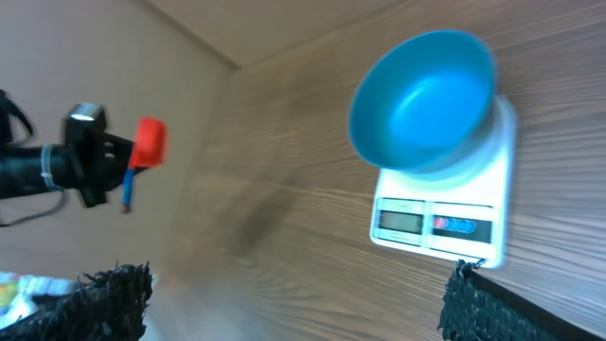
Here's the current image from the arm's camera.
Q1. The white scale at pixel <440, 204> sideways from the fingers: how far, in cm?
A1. 16 centimetres right.

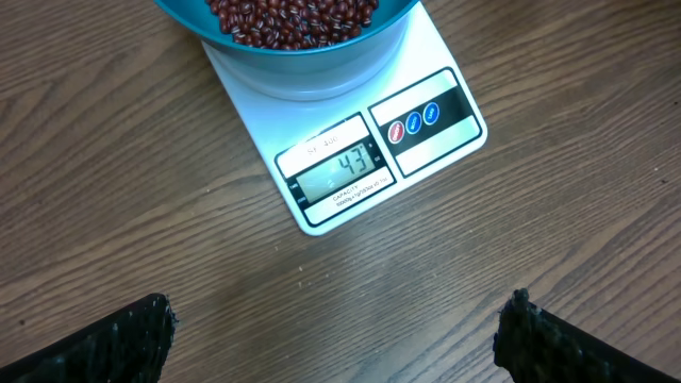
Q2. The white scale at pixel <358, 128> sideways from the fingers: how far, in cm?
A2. 1 centimetre right.

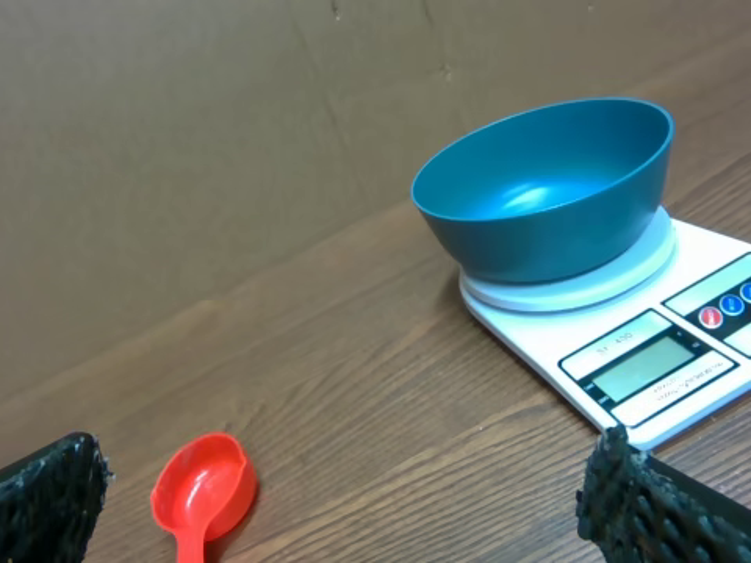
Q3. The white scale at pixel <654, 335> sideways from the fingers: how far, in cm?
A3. 17 centimetres right.

